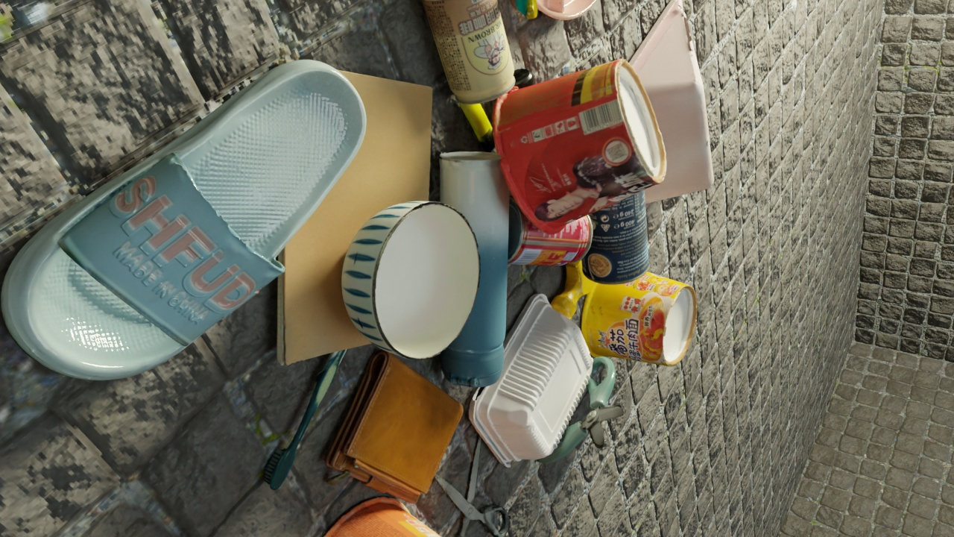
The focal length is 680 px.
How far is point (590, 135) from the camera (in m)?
0.54
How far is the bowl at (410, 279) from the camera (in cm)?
51.5
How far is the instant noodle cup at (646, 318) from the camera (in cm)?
90.5
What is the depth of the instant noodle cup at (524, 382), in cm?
77.0
